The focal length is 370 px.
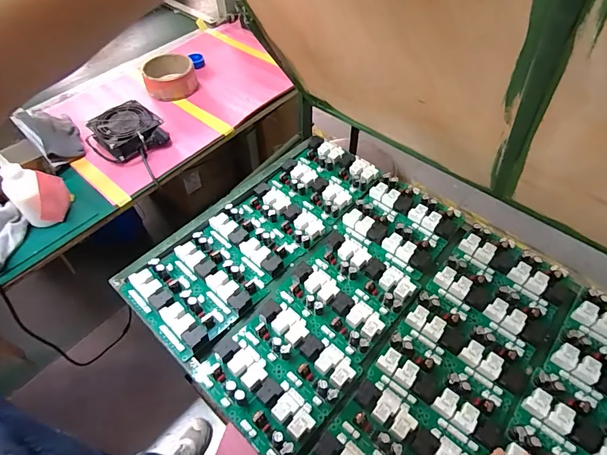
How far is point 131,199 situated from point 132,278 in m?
0.163

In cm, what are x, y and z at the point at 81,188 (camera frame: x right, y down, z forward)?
(-43.6, -7.6, 71.7)

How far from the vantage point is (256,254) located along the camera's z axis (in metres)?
0.681

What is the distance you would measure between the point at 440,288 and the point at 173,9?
113.5cm

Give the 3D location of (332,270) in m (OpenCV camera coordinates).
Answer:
(0.053, 0.079, 0.665)

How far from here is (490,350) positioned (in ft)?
1.853

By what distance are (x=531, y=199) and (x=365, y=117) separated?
30.4 centimetres

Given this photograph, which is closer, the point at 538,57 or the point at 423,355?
the point at 538,57

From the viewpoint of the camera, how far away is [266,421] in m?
0.502

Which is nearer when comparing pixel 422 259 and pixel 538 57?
pixel 538 57

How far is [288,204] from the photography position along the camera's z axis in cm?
75.6

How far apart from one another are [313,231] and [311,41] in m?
0.331

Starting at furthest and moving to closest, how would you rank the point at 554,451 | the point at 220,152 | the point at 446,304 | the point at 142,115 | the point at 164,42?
the point at 220,152 → the point at 164,42 → the point at 142,115 → the point at 446,304 → the point at 554,451

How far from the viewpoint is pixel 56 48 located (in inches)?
9.09

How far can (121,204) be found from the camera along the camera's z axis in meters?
0.693

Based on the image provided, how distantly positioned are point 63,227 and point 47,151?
0.170m

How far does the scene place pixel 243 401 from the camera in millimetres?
517

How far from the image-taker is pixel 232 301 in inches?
24.01

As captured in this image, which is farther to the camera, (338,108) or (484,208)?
(484,208)

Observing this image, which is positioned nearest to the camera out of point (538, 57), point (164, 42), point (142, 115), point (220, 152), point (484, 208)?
point (538, 57)

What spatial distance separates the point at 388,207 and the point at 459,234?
0.146 meters

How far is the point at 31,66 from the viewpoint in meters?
0.227

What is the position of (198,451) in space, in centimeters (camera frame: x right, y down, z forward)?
(-30.2, 64.6, 105.3)
